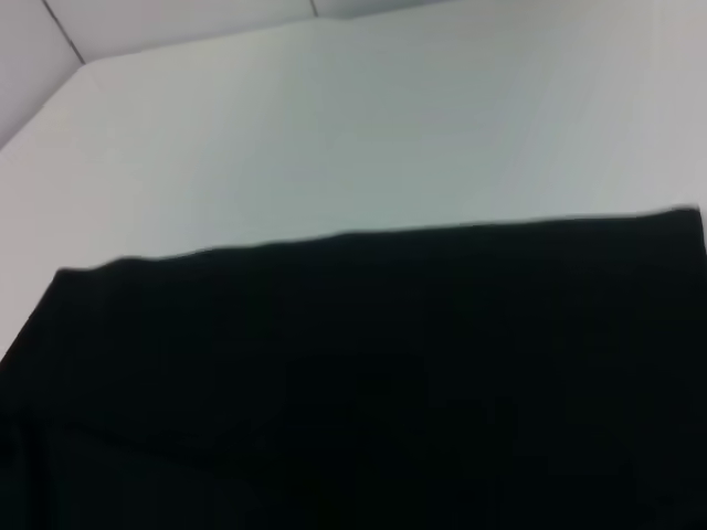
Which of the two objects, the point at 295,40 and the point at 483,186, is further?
the point at 295,40

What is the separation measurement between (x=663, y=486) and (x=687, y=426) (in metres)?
0.035

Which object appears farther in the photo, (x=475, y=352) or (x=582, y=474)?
(x=475, y=352)

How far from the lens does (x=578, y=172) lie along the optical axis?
48.8 centimetres

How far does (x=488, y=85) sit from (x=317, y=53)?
0.812 feet

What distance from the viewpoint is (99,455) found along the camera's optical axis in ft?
1.453

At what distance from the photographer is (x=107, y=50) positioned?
38.46 inches

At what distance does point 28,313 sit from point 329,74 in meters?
0.384

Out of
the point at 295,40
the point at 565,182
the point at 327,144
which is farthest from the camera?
the point at 295,40

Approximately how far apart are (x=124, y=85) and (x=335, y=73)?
13.09 inches

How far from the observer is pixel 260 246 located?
0.543 m

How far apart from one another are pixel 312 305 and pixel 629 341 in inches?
8.28

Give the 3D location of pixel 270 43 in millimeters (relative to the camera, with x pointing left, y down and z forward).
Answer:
(112, -279, 839)

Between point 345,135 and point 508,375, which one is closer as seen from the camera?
point 508,375

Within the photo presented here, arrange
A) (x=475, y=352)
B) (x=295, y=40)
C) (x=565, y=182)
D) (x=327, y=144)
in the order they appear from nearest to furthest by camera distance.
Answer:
(x=475, y=352) → (x=565, y=182) → (x=327, y=144) → (x=295, y=40)

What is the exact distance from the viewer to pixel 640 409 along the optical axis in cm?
34.6

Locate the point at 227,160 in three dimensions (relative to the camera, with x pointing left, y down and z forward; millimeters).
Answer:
(133, -106, 667)

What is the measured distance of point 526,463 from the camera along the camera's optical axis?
345mm

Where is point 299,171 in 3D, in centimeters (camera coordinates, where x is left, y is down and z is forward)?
(5.5, -8.7, 60.9)

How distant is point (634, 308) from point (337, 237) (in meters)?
0.224

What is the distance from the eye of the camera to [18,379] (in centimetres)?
52.5

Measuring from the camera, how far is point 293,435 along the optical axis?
403 millimetres

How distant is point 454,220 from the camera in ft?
1.619
